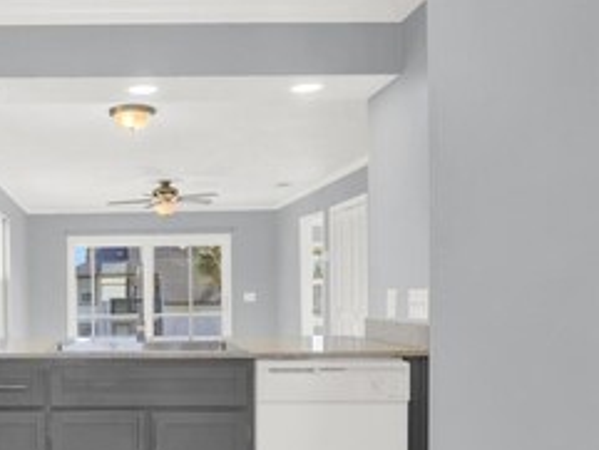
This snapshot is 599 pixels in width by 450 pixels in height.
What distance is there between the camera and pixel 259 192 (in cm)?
886

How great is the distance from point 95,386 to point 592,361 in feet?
7.43

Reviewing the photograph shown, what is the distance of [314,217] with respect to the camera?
29.0 feet

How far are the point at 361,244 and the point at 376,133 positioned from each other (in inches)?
145

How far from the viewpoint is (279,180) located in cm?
805

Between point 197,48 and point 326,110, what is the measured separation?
192 cm

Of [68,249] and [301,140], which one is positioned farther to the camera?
[68,249]

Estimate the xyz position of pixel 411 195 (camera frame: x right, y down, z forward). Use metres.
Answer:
(0.47, -0.12, 3.52)

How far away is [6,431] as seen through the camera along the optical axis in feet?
8.69

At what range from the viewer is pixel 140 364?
281cm

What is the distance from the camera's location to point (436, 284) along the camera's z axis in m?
1.24

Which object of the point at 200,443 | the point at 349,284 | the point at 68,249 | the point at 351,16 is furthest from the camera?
the point at 68,249

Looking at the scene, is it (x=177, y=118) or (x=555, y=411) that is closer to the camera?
(x=555, y=411)

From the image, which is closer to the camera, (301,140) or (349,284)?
(301,140)

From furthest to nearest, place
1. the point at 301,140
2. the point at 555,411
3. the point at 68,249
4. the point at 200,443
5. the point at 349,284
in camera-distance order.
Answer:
1. the point at 68,249
2. the point at 349,284
3. the point at 301,140
4. the point at 200,443
5. the point at 555,411

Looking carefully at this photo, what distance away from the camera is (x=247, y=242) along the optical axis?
10.3m

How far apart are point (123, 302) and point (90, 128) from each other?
5.27m

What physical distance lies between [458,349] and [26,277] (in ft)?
29.3

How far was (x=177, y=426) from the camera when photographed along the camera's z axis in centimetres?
284

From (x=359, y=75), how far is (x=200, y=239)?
22.7ft

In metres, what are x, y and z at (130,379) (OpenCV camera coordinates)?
(-0.69, 0.63, 2.79)

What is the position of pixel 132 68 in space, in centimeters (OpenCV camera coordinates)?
(-77, -72, 323)

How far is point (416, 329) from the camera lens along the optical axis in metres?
3.36
